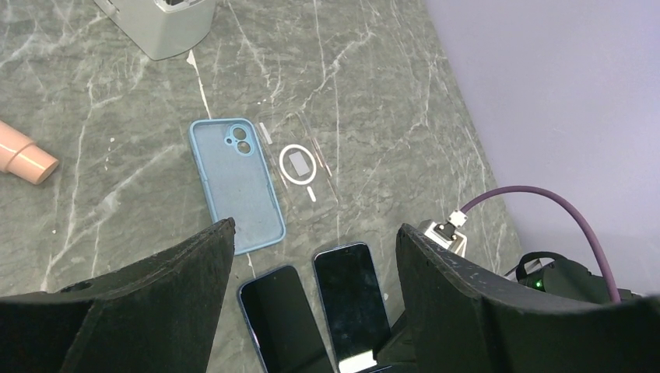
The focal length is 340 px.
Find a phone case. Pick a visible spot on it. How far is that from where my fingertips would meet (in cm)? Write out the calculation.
Where the fingertips would meet: at (315, 228), depth ≈ 14.9 cm
Phone case: at (239, 192), depth ≈ 37.4 cm
Ahead = object depth - fingertip depth = 37.4 - 14.9 = 22.5 cm
Right of the fingertips ≈ -9.4 cm
Down from the fingertips ≈ -1.3 cm
Straight-line distance = √(ahead² + right² + down²) = √(22.5² + (-9.4)² + (-1.3)²) = 24.4 cm
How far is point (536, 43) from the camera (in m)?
0.673
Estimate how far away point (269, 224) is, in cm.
38.4
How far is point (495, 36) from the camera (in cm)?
72.8
